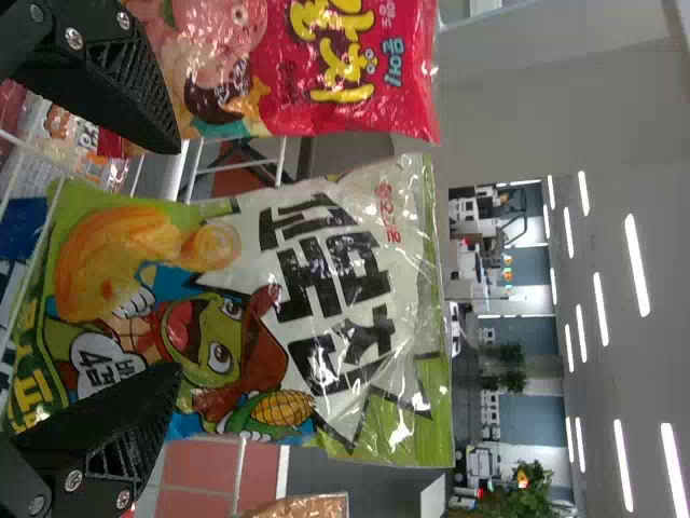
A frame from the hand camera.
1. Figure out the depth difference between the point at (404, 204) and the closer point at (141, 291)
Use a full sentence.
Along the optical axis, the point at (404, 204) lies beyond the point at (141, 291) by 1.4 in.
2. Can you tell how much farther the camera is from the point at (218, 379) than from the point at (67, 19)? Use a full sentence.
From the camera, the point at (218, 379) is more distant than the point at (67, 19) by 3.9 in.
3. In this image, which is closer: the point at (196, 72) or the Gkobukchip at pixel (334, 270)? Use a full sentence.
Of the point at (196, 72) and the Gkobukchip at pixel (334, 270), nearest the camera position is the Gkobukchip at pixel (334, 270).
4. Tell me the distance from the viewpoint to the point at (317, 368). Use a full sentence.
The camera sees the point at (317, 368) at a depth of 7.4 in.
